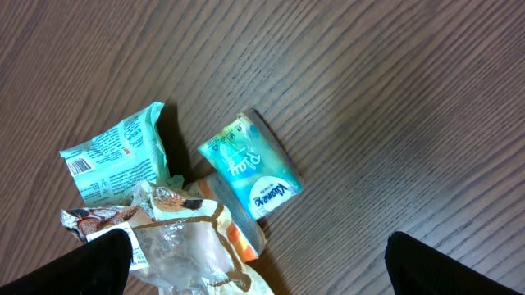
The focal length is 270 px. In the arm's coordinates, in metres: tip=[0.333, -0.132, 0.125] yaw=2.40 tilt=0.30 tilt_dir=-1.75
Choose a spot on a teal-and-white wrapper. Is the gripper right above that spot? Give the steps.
Teal-and-white wrapper: pixel (119, 156)
Where the gripper would land: (284, 170)
Offset right in the image ≈ -0.141 m
Offset up in the image ≈ 0.003 m
Image right, in the arm's axes = (cos(yaw), sin(yaw)) = (cos(2.40), sin(2.40)) = (-0.737, 0.675)
Image up, in the arm's axes = (-sin(yaw), cos(yaw)) = (-0.675, -0.737)
Move = offset right × image right + offset up × image up = -0.141 × (-0.737, 0.675) + 0.003 × (-0.675, -0.737) = (0.102, -0.097) m
Goal = tip + move = (0.333, -0.132) + (0.102, -0.097) = (0.435, -0.229) m
Distance to move = √(0.102² + (-0.097)²) = 0.141 m
Lined up (within 0.02 m)? 0.141 ≥ 0.02, so no
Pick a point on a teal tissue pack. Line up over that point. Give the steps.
Teal tissue pack: pixel (249, 168)
Where the gripper would land: (284, 170)
Offset right in the image ≈ -0.025 m
Offset up in the image ≈ 0.000 m
Image right, in the arm's axes = (cos(yaw), sin(yaw)) = (cos(2.40), sin(2.40)) = (-0.737, 0.675)
Image up, in the arm's axes = (-sin(yaw), cos(yaw)) = (-0.675, -0.737)
Move = offset right × image right + offset up × image up = -0.025 × (-0.737, 0.675) + 0.000 × (-0.675, -0.737) = (0.018, -0.017) m
Goal = tip + move = (0.333, -0.132) + (0.018, -0.017) = (0.351, -0.149) m
Distance to move = √(0.018² + (-0.017)²) = 0.025 m
Lined up already (within 0.02 m)? 0.025 ≥ 0.02, so no
